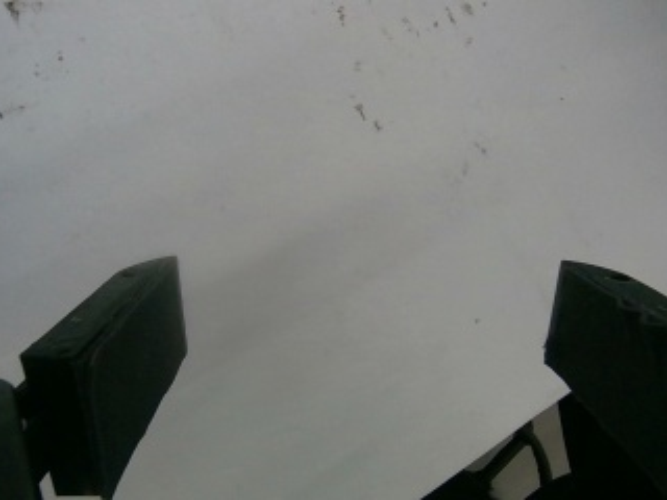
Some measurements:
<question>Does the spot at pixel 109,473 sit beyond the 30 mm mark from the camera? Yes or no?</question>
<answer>yes</answer>
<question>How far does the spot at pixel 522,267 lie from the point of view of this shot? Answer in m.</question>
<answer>Somewhere near 0.216 m.</answer>
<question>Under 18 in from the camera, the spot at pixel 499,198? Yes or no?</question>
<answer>yes</answer>
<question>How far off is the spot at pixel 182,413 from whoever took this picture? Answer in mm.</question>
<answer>Roughly 178 mm from the viewpoint.</answer>
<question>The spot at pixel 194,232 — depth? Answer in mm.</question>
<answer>Roughly 183 mm from the viewpoint.</answer>
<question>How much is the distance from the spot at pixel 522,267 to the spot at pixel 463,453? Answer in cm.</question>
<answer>Just about 8.9 cm.</answer>
